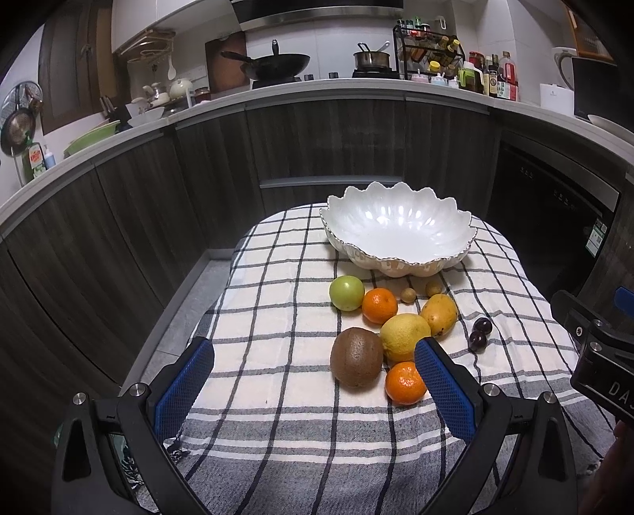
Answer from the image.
<question>Between the checked cloth at pixel <277, 415> and the mango at pixel <438, 315>, which is further from where the shot was taken?</question>
<answer>the mango</answer>
<question>Let me know the depth of the green apple at pixel <347, 292>. Give it in cm.</question>
<answer>31.3 centimeters</answer>
<question>What depth would a depth sensor at the camera report for the tangerine at pixel <404, 382>? Give it in cm.</question>
<answer>20.8 centimeters</answer>
<question>Less than 30 centimeters between the lens and the wok at pixel <277, 64>?</question>
<answer>no</answer>
<question>Farther one, point <197, 78> or the brown kiwi at pixel <356, 357>?</question>
<answer>point <197, 78></answer>
